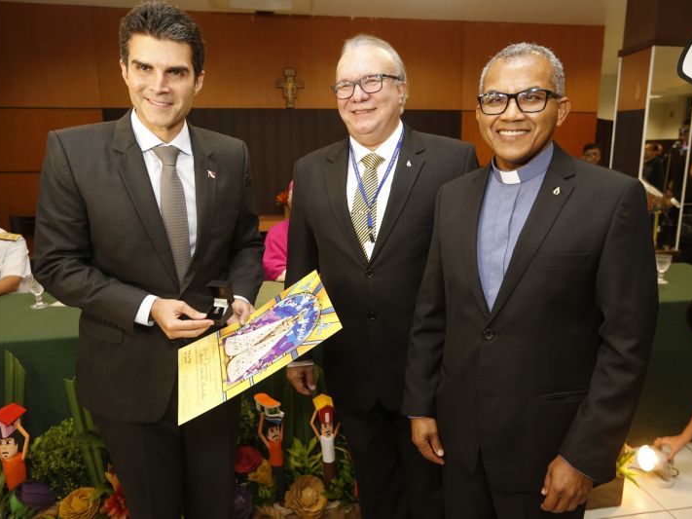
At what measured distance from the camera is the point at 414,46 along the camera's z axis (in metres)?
7.03

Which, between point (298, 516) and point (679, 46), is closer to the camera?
point (298, 516)

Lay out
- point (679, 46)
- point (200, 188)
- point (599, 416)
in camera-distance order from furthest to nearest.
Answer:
point (679, 46)
point (200, 188)
point (599, 416)

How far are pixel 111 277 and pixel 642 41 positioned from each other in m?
5.00

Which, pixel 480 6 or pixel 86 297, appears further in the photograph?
pixel 480 6

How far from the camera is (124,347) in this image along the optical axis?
140cm

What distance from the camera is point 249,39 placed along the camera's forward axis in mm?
6646

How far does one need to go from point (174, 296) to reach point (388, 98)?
91 centimetres

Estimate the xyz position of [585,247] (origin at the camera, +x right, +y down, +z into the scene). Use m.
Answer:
(0.54, -0.03, 1.14)

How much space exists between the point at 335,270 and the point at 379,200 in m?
0.27

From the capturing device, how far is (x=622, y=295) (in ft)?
3.67

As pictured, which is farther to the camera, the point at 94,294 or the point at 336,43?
the point at 336,43

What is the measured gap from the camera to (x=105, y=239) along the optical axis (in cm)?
135

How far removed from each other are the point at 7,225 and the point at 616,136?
7.30 m

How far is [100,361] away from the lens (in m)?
1.43

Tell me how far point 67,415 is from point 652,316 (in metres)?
2.27

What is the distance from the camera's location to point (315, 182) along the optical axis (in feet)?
5.61

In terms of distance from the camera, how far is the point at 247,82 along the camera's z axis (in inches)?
265

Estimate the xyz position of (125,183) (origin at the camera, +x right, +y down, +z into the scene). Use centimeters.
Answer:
(-59, -20, 134)

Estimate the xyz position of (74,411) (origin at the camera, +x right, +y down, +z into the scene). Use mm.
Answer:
(-1112, 621, 2047)

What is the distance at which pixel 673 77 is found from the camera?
4436 mm

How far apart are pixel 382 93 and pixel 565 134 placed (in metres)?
7.16

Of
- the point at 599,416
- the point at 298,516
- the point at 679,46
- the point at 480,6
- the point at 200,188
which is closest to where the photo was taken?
the point at 599,416
